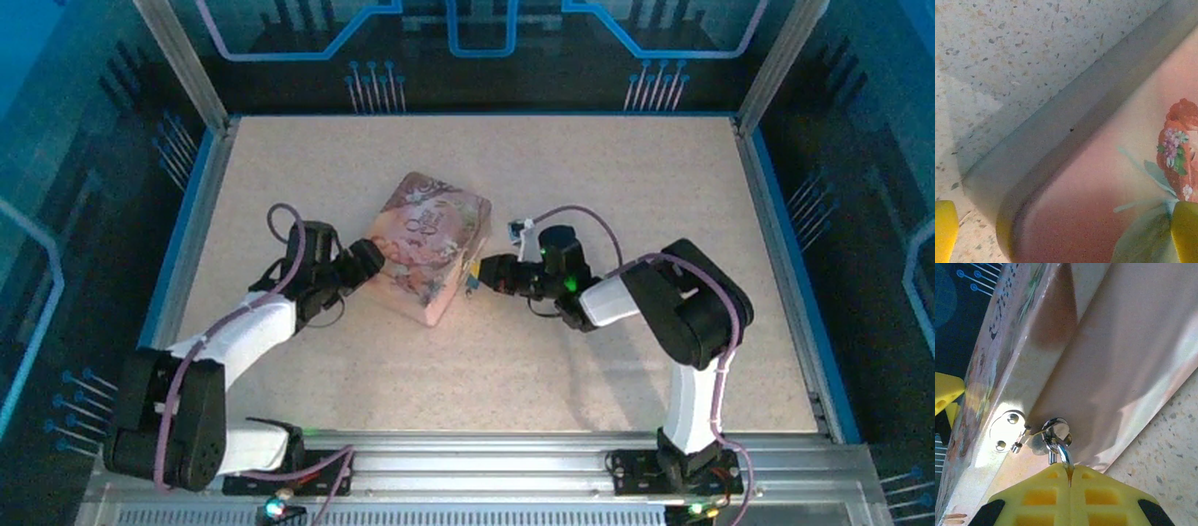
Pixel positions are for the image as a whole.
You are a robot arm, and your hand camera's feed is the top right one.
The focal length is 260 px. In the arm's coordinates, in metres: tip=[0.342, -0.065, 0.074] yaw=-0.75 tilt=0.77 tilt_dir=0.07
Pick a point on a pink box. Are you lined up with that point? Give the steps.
Pink box: pixel (1100, 201)
Where the gripper would land if lowered straight down: (1063, 215)
Gap right in the picture ≈ 0.001 m
Gap up in the picture ≈ 0.009 m
Picture right, in the arm's axes = (cos(yaw), sin(yaw)) = (cos(-0.75), sin(-0.75)) = (0.732, -0.682)
Picture up, in the arm's axes = (-sin(yaw), cos(yaw)) = (0.682, 0.732)
Move = gap right × picture right + gap up × picture up = 0.001 × (0.732, -0.682) + 0.009 × (0.682, 0.732) = (0.007, 0.006) m
New position = tip + move = (0.342, -0.065) + (0.007, 0.006) = (0.349, -0.059) m
Distance to move = √(0.007² + 0.006²) = 0.009 m
Lined up (within 0.02 m)? 0.009 < 0.02, so yes
